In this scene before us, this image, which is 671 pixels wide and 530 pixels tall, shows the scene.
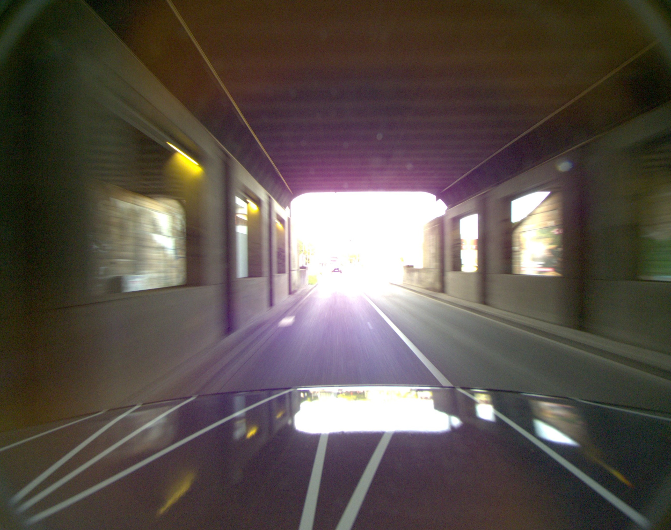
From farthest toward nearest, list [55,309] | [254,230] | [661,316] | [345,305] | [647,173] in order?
[345,305] → [254,230] → [647,173] → [661,316] → [55,309]

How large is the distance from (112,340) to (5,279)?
3.07 feet

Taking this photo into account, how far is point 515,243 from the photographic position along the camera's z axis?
23.1 ft

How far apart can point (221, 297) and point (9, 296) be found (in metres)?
3.16

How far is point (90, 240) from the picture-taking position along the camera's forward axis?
7.17 feet

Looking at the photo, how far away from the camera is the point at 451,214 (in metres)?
10.1

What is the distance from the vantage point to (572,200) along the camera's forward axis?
4941mm

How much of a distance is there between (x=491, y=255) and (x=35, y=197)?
31.3 ft

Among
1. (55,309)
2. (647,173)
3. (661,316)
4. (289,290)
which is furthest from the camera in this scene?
(289,290)

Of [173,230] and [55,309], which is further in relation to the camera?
[173,230]

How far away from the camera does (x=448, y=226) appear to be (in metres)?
10.4

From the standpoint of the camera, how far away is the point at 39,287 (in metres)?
1.94

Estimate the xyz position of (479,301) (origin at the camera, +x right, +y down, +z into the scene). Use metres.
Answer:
(5.00, 1.20, 8.28)

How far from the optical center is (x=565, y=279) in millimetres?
5111

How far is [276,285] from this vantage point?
8770 mm

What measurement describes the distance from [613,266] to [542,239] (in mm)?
10786

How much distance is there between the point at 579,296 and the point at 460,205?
213 inches

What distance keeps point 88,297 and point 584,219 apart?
7.83 metres

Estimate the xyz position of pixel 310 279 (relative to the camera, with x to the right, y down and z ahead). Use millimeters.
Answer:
(-2290, 1034, 20687)

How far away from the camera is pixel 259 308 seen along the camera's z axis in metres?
6.75

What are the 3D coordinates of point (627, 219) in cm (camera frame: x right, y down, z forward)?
(493, -81, 400)

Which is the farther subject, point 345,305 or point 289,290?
point 289,290
